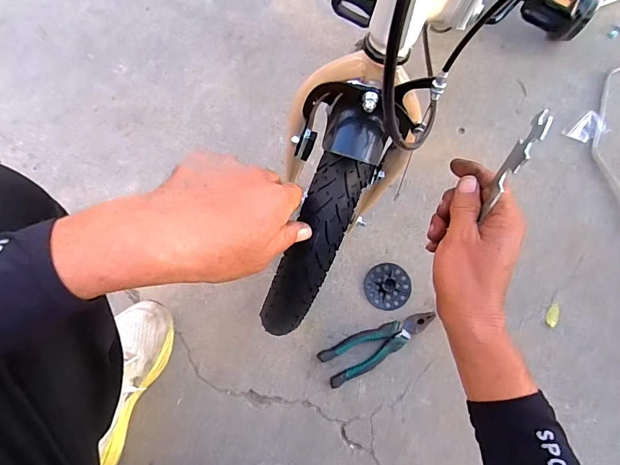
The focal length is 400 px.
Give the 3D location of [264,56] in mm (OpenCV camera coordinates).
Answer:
(-88, -343, 783)

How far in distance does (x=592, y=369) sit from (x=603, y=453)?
4.59 inches

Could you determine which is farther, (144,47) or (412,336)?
(144,47)

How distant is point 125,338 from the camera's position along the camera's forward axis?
1.947 feet

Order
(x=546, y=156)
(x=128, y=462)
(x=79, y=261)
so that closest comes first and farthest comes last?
(x=79, y=261)
(x=128, y=462)
(x=546, y=156)

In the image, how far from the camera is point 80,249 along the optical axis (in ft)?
0.699

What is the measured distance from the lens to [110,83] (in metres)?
0.768

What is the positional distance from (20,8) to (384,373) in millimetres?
988

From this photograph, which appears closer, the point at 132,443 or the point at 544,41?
the point at 132,443

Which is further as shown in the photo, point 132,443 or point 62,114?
point 62,114

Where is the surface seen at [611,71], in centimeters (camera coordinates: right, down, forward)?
(55.2, -29.4, 73.7)

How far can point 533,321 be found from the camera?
2.101 feet

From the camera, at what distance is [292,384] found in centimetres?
62.4

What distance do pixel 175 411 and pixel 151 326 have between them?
13.6 cm

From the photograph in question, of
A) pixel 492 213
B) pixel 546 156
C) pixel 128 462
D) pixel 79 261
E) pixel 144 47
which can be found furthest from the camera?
pixel 144 47

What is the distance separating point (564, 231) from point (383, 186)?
390mm

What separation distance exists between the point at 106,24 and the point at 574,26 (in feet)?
2.864

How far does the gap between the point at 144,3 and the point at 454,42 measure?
0.618m

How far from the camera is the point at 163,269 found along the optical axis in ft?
0.745

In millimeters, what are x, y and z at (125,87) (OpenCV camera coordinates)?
(-350, -276, 766)

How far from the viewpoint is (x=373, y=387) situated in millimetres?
620

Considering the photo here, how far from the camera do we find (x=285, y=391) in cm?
62.2

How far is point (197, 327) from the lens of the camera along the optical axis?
650 millimetres
